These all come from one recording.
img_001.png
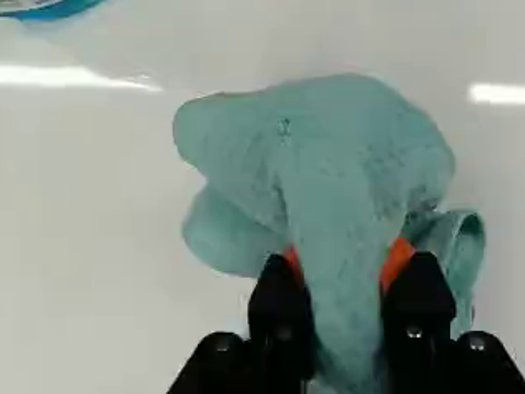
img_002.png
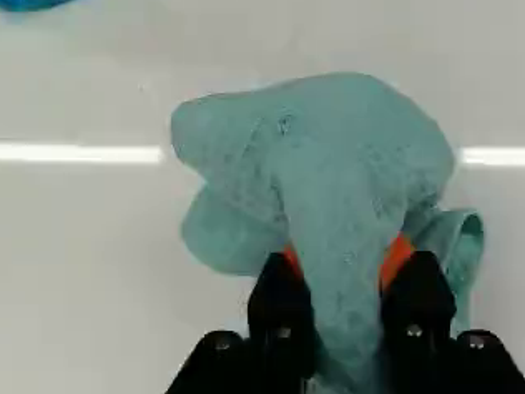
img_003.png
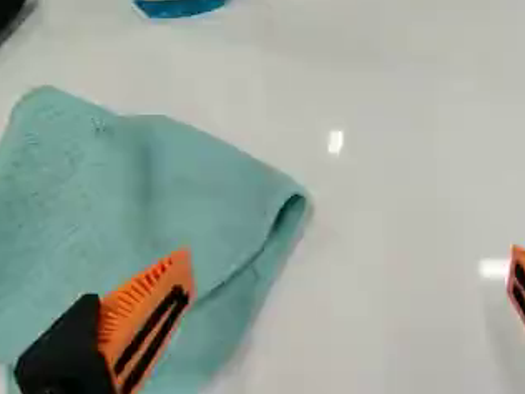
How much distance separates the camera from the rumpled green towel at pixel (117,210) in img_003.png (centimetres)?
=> 27.6
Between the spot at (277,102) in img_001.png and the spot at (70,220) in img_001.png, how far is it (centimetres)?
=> 25.4
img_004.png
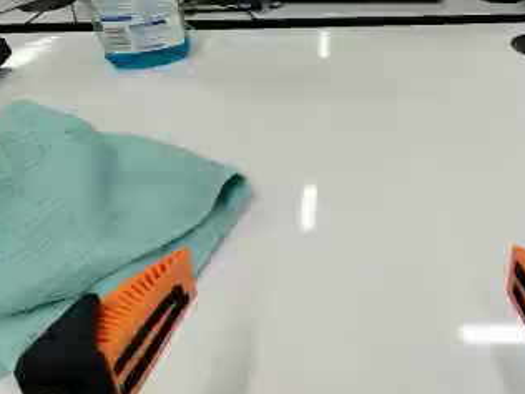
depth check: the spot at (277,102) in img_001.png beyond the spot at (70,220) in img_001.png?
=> no
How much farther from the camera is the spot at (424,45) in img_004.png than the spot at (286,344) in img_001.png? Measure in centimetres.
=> 41.8
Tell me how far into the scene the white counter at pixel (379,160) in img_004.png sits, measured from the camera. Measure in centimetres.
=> 36.3
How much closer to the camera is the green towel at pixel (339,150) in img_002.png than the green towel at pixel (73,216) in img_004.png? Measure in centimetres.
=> 19.3
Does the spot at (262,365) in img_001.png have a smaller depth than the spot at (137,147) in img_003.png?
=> yes
